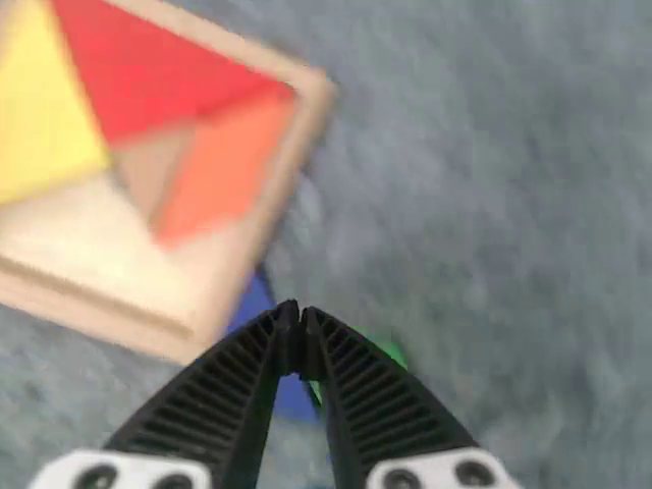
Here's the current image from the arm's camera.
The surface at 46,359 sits 17.2 centimeters from the camera.
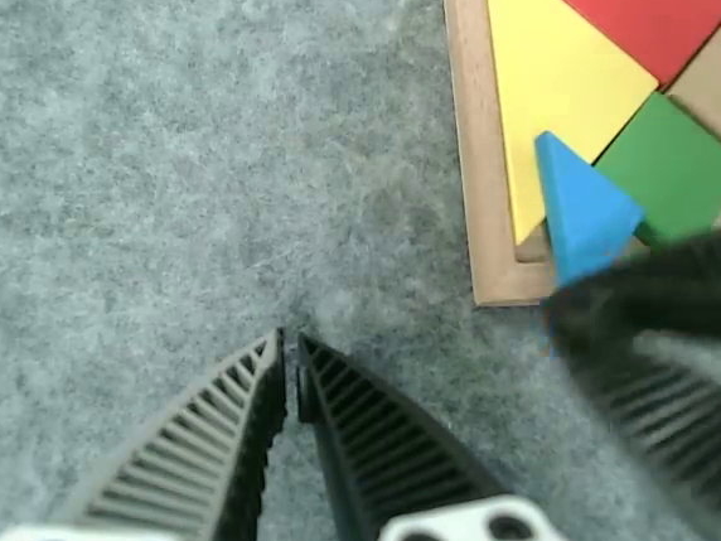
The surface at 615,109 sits 14.6 centimeters from the camera.
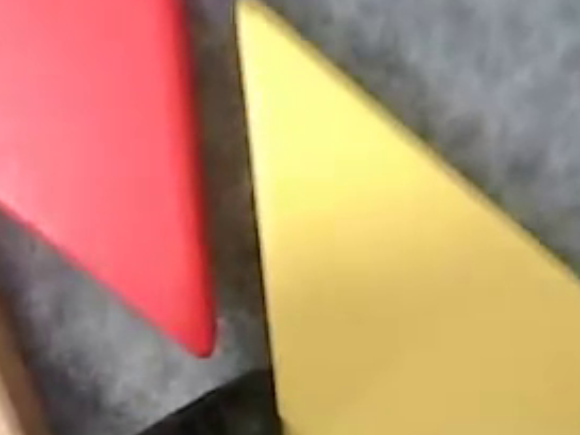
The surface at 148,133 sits 9.9 centimeters from the camera.
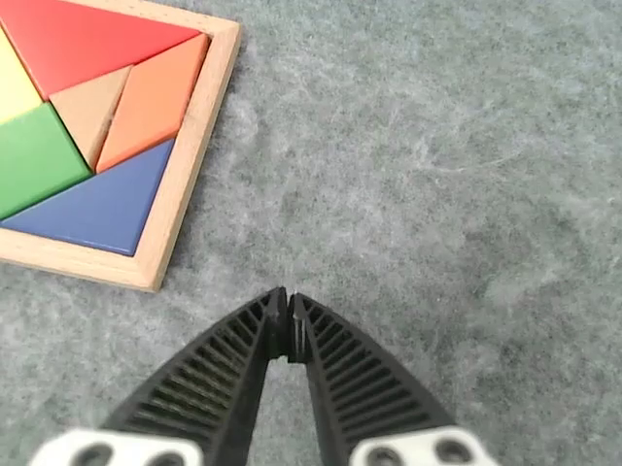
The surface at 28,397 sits 14.3 centimeters from the camera.
